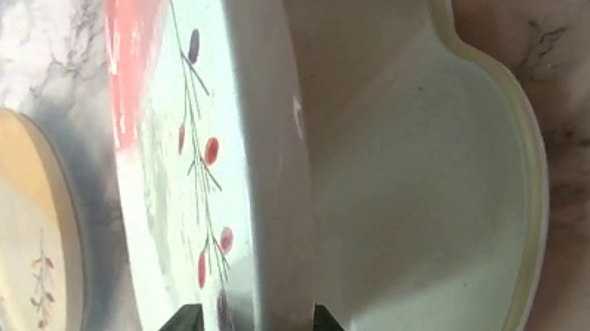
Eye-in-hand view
Q: If the gripper's fingertips can travel only 4 cm, is the cream plate @ (238, 70) within reach? (Y/N)
A: N
Q: If a person carried the cream plate @ (238, 70) to the small pale plate @ (25, 217), would they be moving it farther from the camera or closer to the camera?
A: farther
Q: To end up at the small pale plate @ (25, 217), should the cream plate @ (238, 70) be nudged left or right?
A: left
Q: Up or down in the image: which way must the small pale plate @ (25, 217) move to reach the cream plate @ (238, 70)?
A: up
